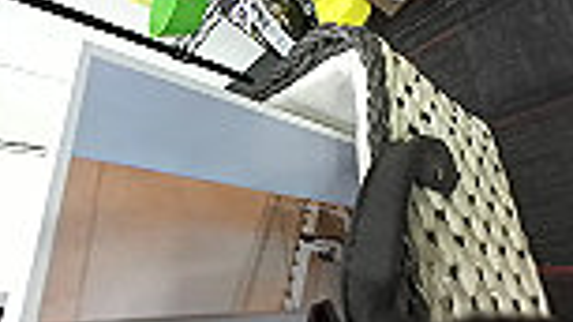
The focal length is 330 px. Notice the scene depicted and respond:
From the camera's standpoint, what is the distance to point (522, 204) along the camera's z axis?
2.285ft

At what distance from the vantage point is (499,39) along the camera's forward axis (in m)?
0.787

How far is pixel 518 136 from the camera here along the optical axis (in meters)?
0.723

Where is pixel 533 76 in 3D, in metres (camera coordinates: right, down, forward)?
(0.547, -0.187, 0.718)

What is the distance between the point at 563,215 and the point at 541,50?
0.358m

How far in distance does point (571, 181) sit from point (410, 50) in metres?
0.544

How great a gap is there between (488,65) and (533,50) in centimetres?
9.2

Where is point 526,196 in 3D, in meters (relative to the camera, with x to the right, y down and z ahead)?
(0.511, 0.076, 0.692)

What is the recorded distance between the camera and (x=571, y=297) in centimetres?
60.8

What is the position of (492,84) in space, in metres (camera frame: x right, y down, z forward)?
(0.496, -0.185, 0.783)

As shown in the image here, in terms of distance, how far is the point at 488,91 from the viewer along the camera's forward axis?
31.04 inches

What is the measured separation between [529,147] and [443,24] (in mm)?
419

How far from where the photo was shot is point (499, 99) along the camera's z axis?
0.765m

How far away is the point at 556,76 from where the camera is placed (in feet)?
2.247

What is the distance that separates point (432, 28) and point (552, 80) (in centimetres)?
35.4

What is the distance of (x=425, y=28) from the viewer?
0.954 metres

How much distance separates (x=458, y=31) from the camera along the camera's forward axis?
34.26 inches

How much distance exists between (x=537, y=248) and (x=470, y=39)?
0.530 m
